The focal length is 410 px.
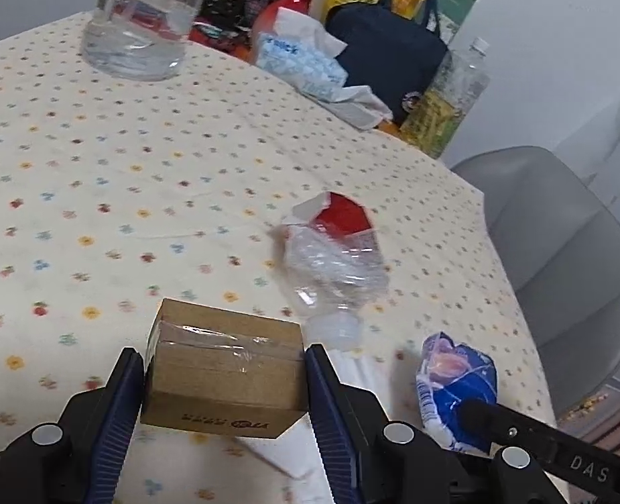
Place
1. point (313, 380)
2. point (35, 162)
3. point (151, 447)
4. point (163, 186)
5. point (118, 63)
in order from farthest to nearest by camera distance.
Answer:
point (118, 63) > point (163, 186) > point (35, 162) > point (151, 447) > point (313, 380)

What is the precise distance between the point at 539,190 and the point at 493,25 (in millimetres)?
526

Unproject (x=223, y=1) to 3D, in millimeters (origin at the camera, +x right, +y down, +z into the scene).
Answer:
(-154, -520, 730)

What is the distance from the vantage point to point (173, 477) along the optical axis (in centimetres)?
14.5

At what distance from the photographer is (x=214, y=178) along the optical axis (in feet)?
1.029

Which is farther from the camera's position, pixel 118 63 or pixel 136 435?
pixel 118 63

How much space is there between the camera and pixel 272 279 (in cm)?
26.3

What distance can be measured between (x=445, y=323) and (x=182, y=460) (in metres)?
0.249

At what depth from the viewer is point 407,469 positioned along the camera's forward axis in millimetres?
69

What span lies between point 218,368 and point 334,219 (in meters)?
0.167

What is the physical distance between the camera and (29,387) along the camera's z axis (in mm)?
136

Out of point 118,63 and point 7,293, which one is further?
point 118,63

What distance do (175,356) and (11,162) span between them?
0.210 meters

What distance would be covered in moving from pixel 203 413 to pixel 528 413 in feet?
1.053

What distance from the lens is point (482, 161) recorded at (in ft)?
2.365

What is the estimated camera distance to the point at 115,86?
34.9cm

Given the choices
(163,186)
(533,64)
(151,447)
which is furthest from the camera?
(533,64)

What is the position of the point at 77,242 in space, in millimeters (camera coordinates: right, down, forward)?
(-128, -5, 202)

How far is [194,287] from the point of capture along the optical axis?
0.740 feet

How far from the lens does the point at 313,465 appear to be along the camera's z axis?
183 mm

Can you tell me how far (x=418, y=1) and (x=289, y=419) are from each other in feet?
2.855

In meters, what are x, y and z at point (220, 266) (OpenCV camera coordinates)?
(-0.054, 0.009, 0.247)
